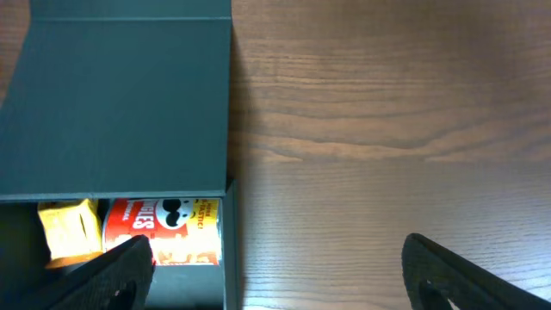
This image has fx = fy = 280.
The lateral correction needed for the can at pixel (176, 220) is to the left.
The depth at the can at pixel (176, 220) is 23.9 cm.
